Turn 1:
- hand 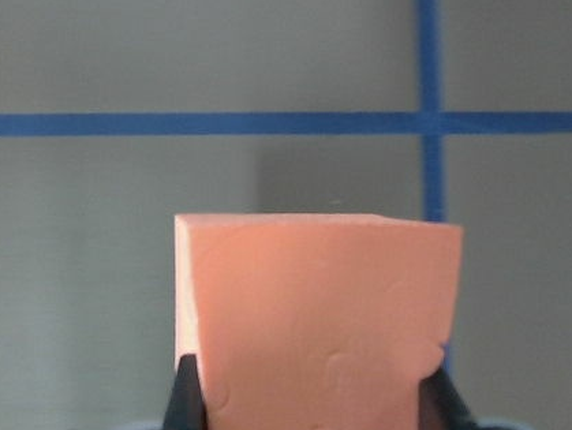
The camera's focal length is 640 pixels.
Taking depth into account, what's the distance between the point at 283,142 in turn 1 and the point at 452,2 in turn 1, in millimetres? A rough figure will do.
97mm
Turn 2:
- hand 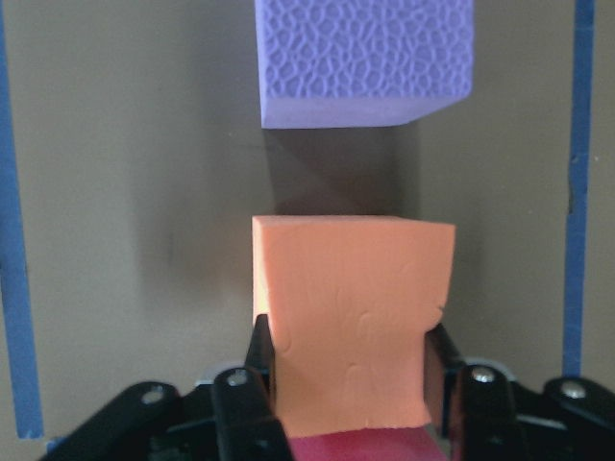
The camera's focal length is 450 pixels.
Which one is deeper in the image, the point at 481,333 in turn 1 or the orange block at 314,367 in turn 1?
the point at 481,333 in turn 1
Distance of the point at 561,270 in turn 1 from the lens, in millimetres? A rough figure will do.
295mm
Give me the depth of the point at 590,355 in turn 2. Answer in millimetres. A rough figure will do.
218mm
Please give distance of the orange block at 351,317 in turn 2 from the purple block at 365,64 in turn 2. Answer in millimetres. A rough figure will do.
72mm
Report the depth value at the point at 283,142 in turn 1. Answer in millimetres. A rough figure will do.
288mm
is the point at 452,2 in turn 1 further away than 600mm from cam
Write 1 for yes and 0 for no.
0
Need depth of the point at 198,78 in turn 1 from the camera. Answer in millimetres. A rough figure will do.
286mm
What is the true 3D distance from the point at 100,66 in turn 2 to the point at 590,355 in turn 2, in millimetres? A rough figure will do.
253mm
